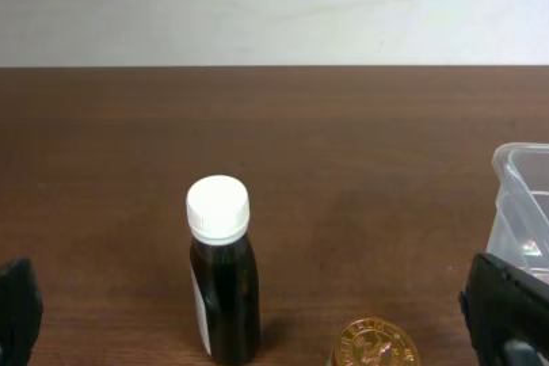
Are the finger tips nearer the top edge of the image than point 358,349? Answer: Yes.
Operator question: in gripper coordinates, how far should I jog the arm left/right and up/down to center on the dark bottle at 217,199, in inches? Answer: Move 0.7 in left and 2.0 in down.
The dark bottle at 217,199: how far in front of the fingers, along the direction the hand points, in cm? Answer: 10.1 cm.
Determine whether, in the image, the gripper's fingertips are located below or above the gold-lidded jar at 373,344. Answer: The gripper's fingertips appear above the gold-lidded jar at 373,344 in the image.
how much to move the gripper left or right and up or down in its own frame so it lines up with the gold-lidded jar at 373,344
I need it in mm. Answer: It's 56 mm right and 111 mm down.
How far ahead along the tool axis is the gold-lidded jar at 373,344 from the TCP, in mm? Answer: That'd be 68 mm.
